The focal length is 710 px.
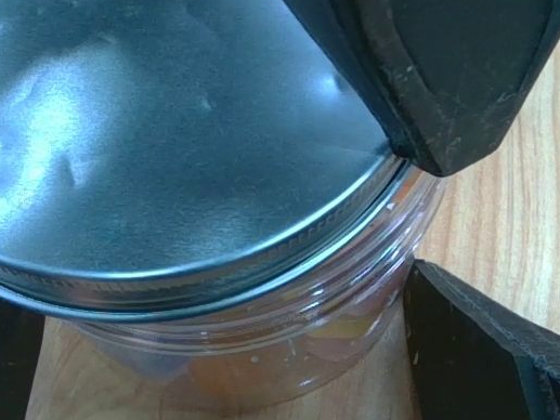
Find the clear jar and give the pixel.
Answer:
(260, 359)

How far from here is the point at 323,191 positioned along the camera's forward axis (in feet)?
0.270

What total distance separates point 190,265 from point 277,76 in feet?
0.089

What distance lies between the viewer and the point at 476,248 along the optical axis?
0.527ft

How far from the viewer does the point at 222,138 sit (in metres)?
0.086

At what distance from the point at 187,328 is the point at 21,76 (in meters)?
0.041

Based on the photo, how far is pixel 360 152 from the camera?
0.084m

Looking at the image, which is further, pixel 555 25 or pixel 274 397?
pixel 274 397

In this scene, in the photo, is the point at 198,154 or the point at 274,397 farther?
the point at 274,397

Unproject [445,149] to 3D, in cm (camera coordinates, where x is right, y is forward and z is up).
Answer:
(1.9, 8.3, 0.7)

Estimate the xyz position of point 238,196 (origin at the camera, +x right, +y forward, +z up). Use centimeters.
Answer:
(-0.5, 8.3, 0.2)

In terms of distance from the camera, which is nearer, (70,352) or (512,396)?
(512,396)

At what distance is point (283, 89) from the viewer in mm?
88

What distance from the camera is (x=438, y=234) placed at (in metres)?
0.163

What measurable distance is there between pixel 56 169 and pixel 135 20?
0.024 m

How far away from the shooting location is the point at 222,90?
8.9cm

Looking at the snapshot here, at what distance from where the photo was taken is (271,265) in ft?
0.276

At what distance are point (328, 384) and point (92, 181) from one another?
8.2cm
